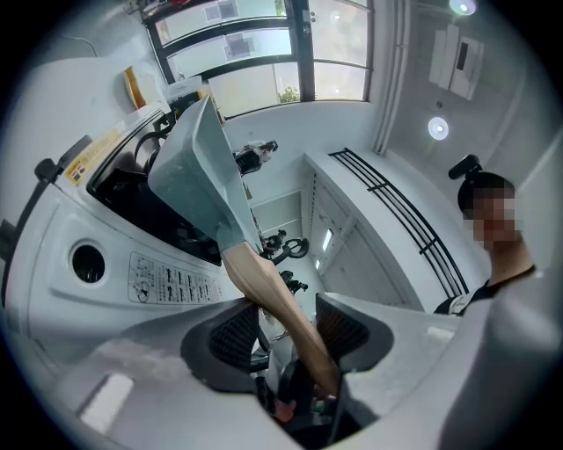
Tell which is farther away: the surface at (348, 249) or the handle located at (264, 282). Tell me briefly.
The surface at (348, 249) is the more distant one.

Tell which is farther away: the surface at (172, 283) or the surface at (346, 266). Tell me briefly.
The surface at (346, 266) is the more distant one.

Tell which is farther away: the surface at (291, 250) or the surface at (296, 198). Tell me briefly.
The surface at (296, 198) is the more distant one.

